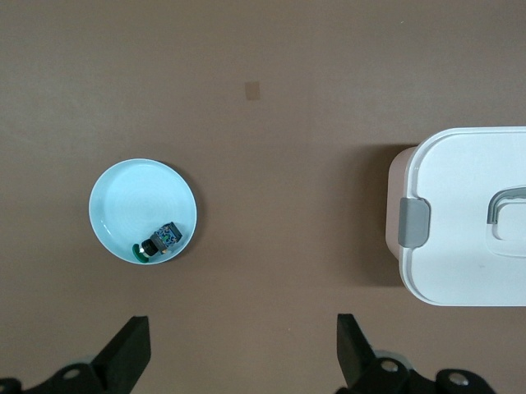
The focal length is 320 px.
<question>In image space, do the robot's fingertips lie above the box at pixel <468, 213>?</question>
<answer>No.</answer>
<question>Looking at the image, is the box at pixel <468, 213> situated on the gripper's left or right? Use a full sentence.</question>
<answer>To grasp the box at pixel <468, 213>, the jaws have to slide right.</answer>
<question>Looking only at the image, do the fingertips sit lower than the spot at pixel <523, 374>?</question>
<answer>No.</answer>
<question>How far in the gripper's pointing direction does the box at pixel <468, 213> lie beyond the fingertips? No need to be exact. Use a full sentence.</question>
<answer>For the fingertips to be even with the box at pixel <468, 213>, the arm must advance 25 cm.</answer>
